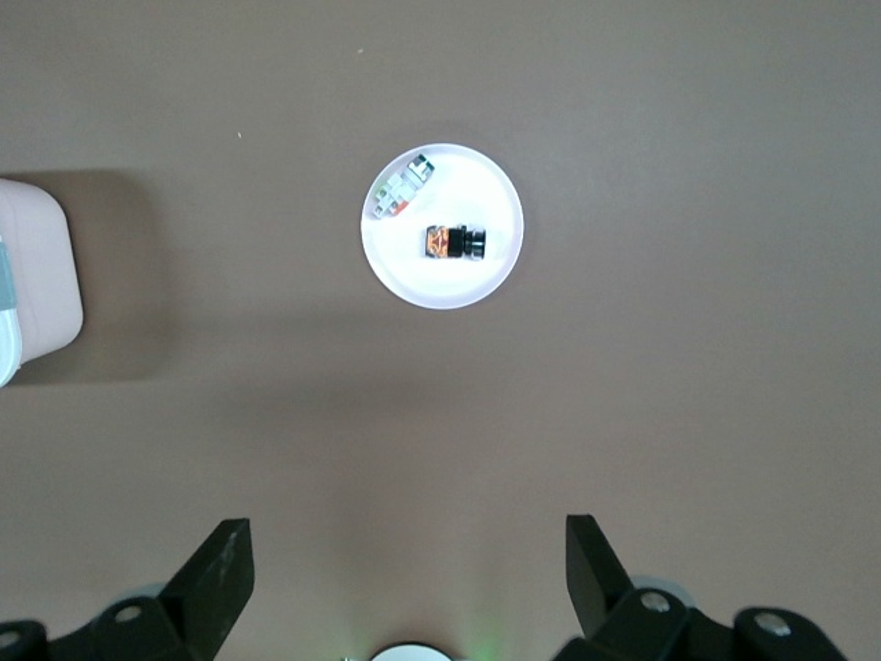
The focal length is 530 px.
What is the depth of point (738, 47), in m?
0.573
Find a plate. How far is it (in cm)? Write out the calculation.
Location: (470, 192)
Edges: (441, 143), (441, 309)
Apparent size = 309 − 143 = 166 px
True size ≈ 18.6 cm
Depth = focal length × true size ÷ apparent size = 530 × 18.6 ÷ 166 = 59.4 cm
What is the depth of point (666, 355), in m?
0.640
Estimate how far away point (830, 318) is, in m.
0.624
